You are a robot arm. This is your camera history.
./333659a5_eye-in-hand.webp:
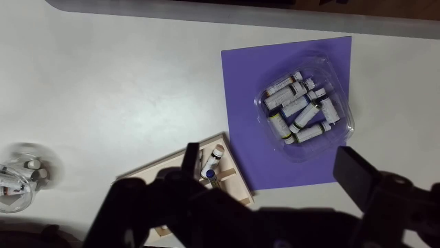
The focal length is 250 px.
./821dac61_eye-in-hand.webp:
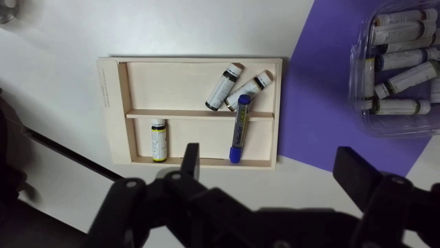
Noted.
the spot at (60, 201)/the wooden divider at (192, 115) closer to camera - The wooden divider at (192, 115)
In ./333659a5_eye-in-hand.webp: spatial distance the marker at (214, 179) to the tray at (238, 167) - 3.0 inches
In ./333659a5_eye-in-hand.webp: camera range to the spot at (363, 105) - 21.5 inches
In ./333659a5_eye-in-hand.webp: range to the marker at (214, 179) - 21.3 inches
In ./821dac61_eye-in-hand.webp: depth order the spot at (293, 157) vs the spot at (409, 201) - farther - The spot at (293, 157)
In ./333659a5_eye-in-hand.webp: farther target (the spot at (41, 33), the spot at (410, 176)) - The spot at (410, 176)
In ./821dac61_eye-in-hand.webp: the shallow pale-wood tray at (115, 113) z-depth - 16.4 inches
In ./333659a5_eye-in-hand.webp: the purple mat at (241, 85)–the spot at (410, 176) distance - 18.5 inches
